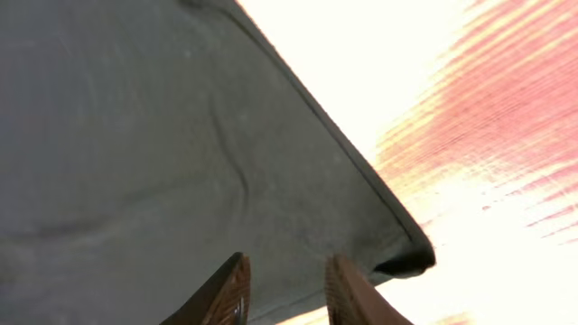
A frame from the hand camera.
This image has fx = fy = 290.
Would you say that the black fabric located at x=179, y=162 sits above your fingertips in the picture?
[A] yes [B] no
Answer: A
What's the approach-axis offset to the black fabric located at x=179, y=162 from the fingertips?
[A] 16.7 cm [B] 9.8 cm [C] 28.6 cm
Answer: A
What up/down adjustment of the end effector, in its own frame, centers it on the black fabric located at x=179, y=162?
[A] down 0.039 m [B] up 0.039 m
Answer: A
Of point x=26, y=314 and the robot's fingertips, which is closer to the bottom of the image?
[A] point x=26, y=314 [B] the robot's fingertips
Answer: A
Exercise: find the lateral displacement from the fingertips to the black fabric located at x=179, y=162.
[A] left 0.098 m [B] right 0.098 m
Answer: A
